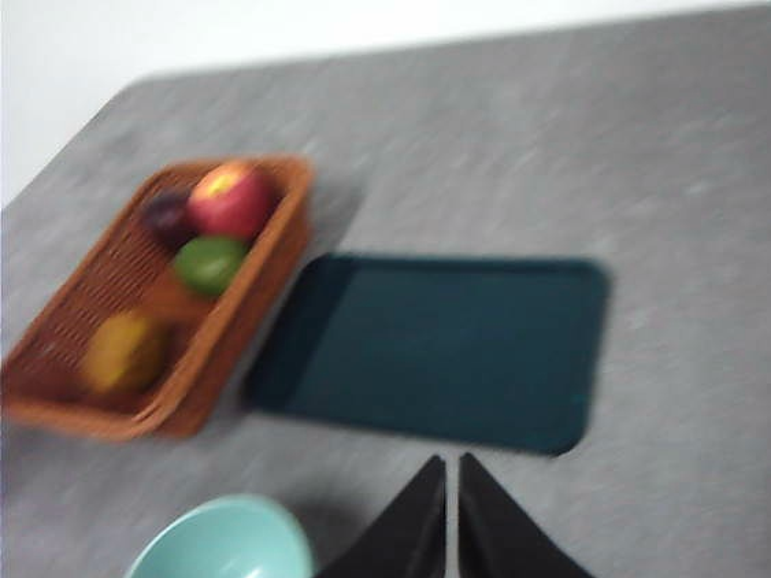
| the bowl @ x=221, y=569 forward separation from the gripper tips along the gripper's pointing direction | 0.195 metres |
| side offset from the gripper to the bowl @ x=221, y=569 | left: 0.139 metres |
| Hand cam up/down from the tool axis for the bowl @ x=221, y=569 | down |
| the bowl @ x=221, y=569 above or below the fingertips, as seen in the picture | below |
